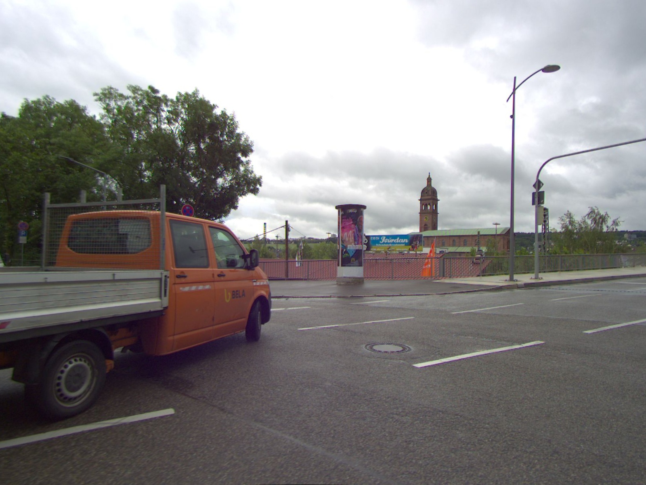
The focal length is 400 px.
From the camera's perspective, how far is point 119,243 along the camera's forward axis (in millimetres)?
4034

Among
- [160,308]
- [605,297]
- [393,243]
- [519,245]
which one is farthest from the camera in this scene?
[393,243]

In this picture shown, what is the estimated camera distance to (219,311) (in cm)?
536

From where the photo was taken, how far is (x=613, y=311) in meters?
9.79

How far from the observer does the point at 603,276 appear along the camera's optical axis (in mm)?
21063

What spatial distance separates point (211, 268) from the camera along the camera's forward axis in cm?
523

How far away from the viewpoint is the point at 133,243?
13.5 feet

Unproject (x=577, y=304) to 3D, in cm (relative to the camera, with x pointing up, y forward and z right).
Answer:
(-157, 1083, 669)

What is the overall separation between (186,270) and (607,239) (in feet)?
156

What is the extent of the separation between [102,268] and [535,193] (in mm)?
19390

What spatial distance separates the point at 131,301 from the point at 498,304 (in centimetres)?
987

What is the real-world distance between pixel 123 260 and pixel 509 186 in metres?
17.3

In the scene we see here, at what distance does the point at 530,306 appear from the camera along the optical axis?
10714 mm

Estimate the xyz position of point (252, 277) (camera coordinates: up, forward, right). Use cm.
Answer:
(-55, 637, -115)

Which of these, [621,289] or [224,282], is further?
[621,289]

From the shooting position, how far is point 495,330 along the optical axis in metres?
7.42

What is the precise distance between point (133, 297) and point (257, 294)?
8.62 feet

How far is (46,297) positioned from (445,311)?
335 inches

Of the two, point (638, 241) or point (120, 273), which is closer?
point (120, 273)

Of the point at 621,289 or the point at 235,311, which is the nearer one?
the point at 235,311

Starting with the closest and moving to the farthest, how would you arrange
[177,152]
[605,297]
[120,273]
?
[120,273]
[605,297]
[177,152]

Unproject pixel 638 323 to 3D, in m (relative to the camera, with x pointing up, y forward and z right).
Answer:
(-1.56, 8.22, 6.25)

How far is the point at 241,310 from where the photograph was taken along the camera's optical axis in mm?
5935
